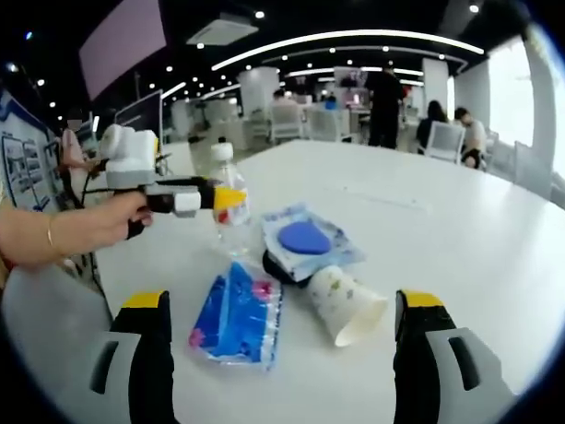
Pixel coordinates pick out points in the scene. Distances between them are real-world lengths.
Point (x=355, y=89) and point (x=282, y=307) sit about 11 ft from each other.
Between point (x=245, y=276) and point (x=398, y=343), the one more in the foreground is point (x=398, y=343).
The direct distance between point (x=398, y=343) and point (x=254, y=148) works out to 14 ft.
Between point (x=282, y=307) and point (x=254, y=148), the one more in the foreground is point (x=282, y=307).
Comparing how far point (x=226, y=115) and point (x=355, y=89) are from the camera, the farther is point (x=226, y=115).
Taking depth into account, point (x=245, y=276) and point (x=226, y=115) are 17 ft apart.
In this image, the depth of point (x=300, y=108) is roughly 8 ft.
